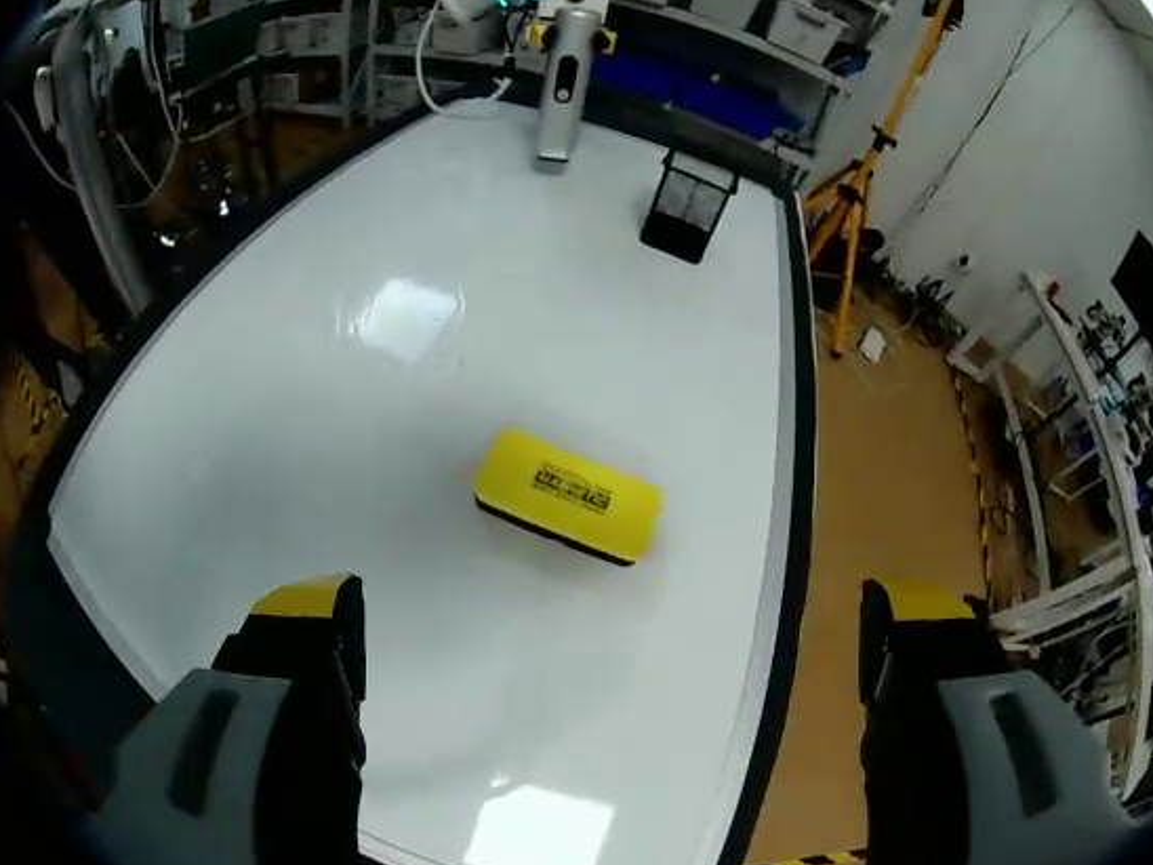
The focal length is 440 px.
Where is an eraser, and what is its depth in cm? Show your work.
Pixel: (569, 493)
Endpoints: (482, 462), (656, 532)
Apparent size = √((656 - 482)² + (532 - 462)²) = 188 px
Actual size ≈ 11.1 cm
Distance = focal length · actual size / apparent size = 440 · 11.1 / 188 = 26.0 cm
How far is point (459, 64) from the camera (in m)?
1.875
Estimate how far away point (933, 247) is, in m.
2.057
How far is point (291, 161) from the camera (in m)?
1.724
